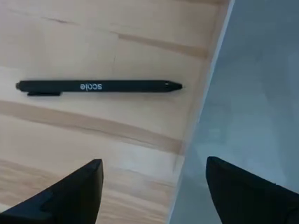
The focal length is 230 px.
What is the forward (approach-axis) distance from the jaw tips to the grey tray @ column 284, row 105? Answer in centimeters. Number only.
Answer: 8.0
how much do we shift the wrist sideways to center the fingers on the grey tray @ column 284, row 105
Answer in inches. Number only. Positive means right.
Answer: 4.4
